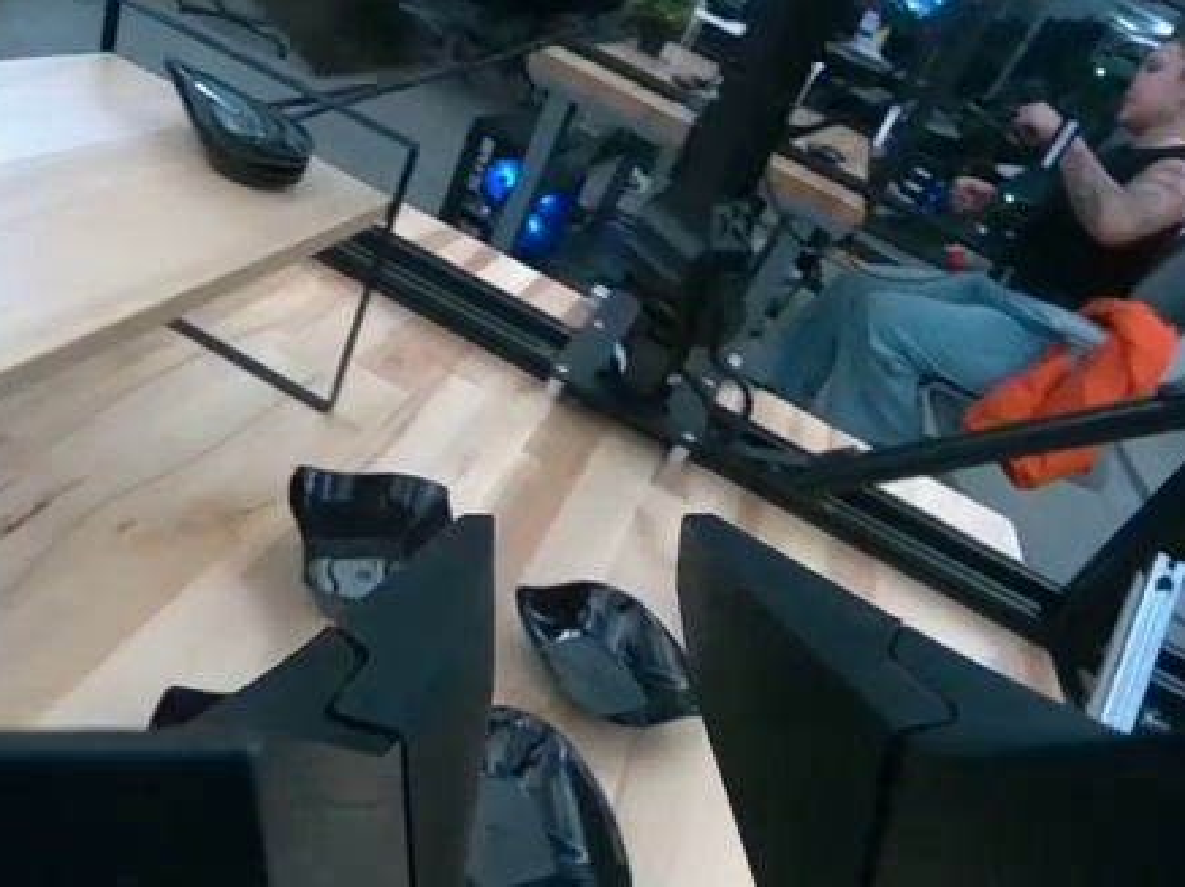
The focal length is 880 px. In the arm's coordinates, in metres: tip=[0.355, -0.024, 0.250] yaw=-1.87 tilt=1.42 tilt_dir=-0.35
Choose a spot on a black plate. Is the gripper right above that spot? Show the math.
Black plate: at (546, 836)
Where the gripper would land: below the picture
Error right in the picture ≈ 0.084 m
Error up in the picture ≈ 0.135 m
Picture right, in the arm's axes = (cos(yaw), sin(yaw)) = (cos(-1.87), sin(-1.87)) = (-0.295, -0.956)
Picture up, in the arm's axes = (-sin(yaw), cos(yaw)) = (0.956, -0.295)
Move = error right · picture right + error up · picture up = 0.084 · (-0.295, -0.956) + 0.135 · (0.956, -0.295) = (0.104, -0.120) m
Target = tip + move = (0.355, -0.024) + (0.104, -0.120) = (0.459, -0.144) m
Distance to move = √(0.104² + (-0.120)²) = 0.159 m
Lined up (within 0.02 m)? 0.159 ≥ 0.02, so no
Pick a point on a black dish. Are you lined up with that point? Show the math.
Black dish: at (611, 655)
Where the gripper would land: below the picture
Error right in the picture ≈ 0.119 m
Error up in the picture ≈ 0.239 m
Picture right, in the arm's axes = (cos(yaw), sin(yaw)) = (cos(-1.87), sin(-1.87)) = (-0.295, -0.956)
Picture up, in the arm's axes = (-sin(yaw), cos(yaw)) = (0.956, -0.295)
Move = error right · picture right + error up · picture up = 0.119 · (-0.295, -0.956) + 0.239 · (0.956, -0.295) = (0.193, -0.184) m
Target = tip + move = (0.355, -0.024) + (0.193, -0.184) = (0.548, -0.208) m
Distance to move = √(0.193² + (-0.184)²) = 0.267 m
Lined up (within 0.02 m)? 0.267 ≥ 0.02, so no
